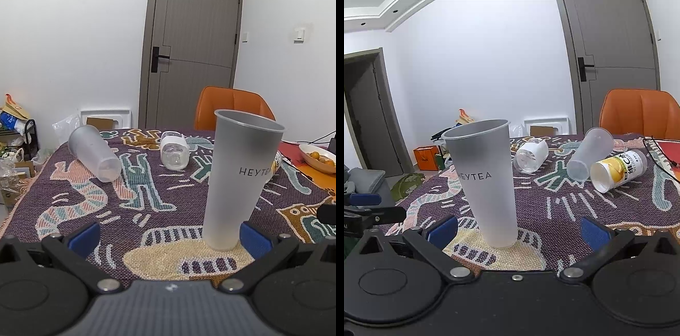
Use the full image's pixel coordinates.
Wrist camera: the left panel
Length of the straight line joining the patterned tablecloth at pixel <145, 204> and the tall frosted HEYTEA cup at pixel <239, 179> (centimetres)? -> ~18.8 centimetres
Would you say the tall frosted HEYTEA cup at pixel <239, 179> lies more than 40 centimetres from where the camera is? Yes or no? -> no
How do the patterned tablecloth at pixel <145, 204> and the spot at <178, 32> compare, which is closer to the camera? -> the patterned tablecloth at pixel <145, 204>
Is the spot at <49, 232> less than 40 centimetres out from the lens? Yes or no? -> yes
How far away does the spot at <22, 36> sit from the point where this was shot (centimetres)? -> ~125.8 centimetres
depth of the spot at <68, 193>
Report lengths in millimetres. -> ~362 millimetres
